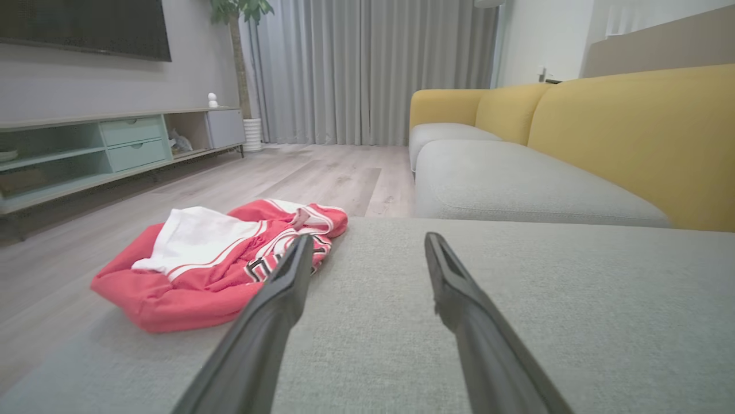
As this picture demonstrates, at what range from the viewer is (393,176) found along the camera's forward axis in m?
2.239

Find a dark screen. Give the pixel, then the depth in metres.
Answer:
(86, 26), 1.565 metres

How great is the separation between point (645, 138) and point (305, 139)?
3.567 metres

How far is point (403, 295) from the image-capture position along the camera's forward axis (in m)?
0.280

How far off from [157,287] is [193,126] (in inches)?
102.88

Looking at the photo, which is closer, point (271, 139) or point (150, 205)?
point (150, 205)

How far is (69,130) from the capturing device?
150.5cm

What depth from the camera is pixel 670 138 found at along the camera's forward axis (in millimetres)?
688

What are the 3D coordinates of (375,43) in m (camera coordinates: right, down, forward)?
(0.092, -2.098, 3.324)

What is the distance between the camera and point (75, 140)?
152.6 cm

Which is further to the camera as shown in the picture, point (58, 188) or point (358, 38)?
point (358, 38)

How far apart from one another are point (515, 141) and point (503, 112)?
0.370 meters

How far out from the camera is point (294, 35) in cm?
338.5

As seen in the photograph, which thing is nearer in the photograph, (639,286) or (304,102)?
(639,286)

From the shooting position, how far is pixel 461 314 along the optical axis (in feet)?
0.245

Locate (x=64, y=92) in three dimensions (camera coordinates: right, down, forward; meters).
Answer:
(-1.815, -0.756, 1.569)

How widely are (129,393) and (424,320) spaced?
235 millimetres

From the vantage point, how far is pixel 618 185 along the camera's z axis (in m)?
0.862
